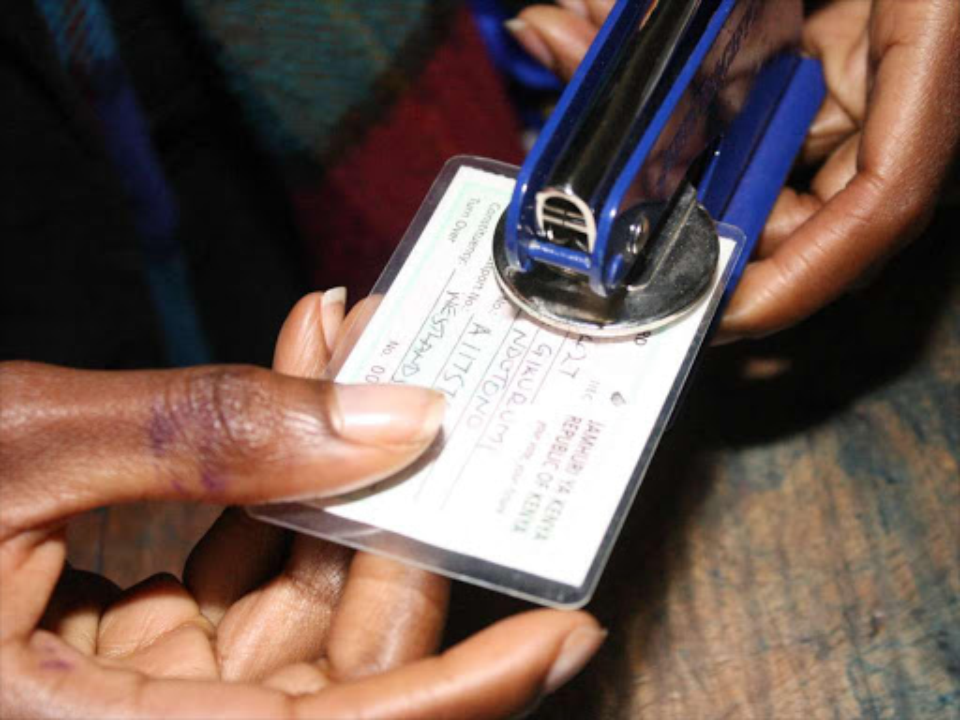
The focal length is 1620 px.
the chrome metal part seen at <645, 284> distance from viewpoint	31 cm.
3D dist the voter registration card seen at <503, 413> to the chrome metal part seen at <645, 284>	4 cm.
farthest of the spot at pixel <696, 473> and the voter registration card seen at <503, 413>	The spot at pixel <696, 473>.
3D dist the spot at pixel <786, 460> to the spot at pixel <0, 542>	19 cm.
